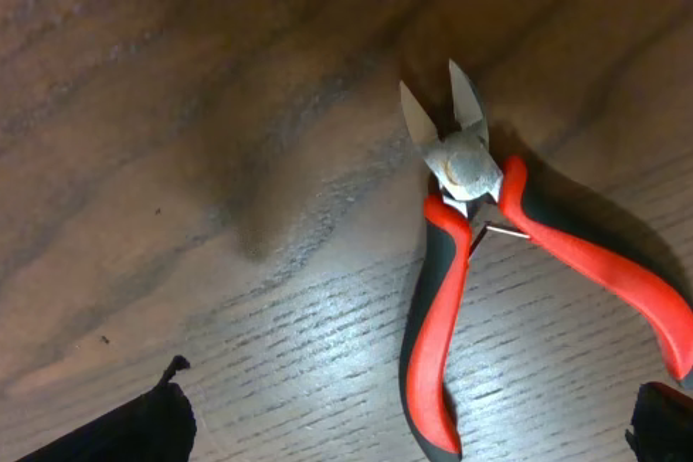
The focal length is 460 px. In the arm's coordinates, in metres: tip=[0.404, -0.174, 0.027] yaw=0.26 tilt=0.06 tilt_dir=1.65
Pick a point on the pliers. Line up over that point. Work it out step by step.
Pliers: at (447, 284)
Going straight down, the gripper lands at: (407, 355)
Error right in the image ≈ 0.009 m
Error up in the image ≈ 0.020 m
Image right, in the arm's axes = (cos(yaw), sin(yaw)) = (cos(0.26), sin(0.26)) = (0.966, 0.257)
Image up, in the arm's axes = (-sin(yaw), cos(yaw)) = (-0.257, 0.966)
Move = error right * image right + error up * image up = 0.009 * (0.966, 0.257) + 0.020 * (-0.257, 0.966) = (0.004, 0.022) m
Goal = tip + move = (0.404, -0.174) + (0.004, 0.022) = (0.408, -0.152) m
Length of the move = sqrt(0.004^2 + 0.022^2) = 0.022 m
Already lined up (within 0.02 m)? 0.022 >= 0.02, so no
